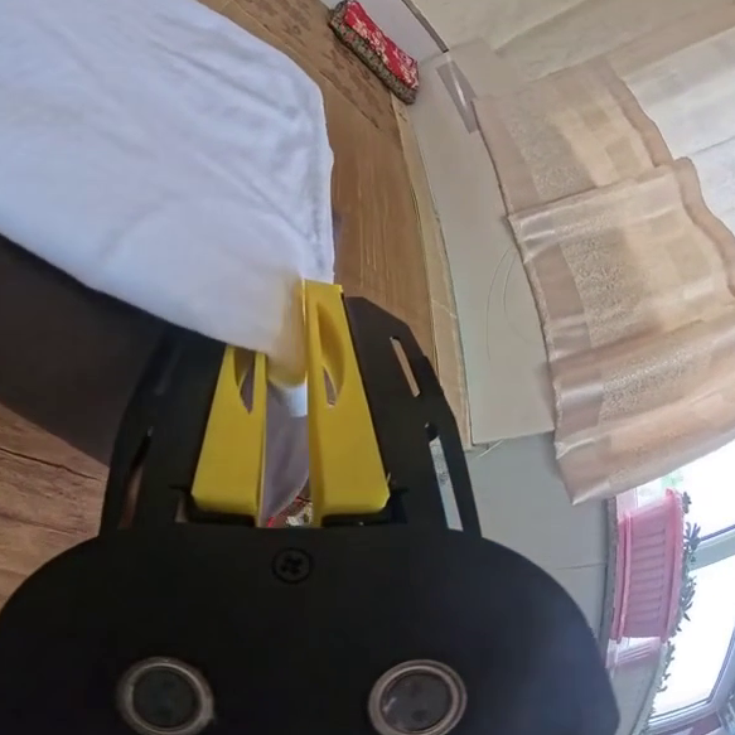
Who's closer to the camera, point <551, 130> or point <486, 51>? Point <551, 130>.
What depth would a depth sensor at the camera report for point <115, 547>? 45 mm.
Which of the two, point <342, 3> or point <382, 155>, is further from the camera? Point <342, 3>.
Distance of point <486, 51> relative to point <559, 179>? 1115 mm.
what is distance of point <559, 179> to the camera 983 mm.
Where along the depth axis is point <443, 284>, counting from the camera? 1039 mm.
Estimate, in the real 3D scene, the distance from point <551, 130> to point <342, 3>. 1209 mm.
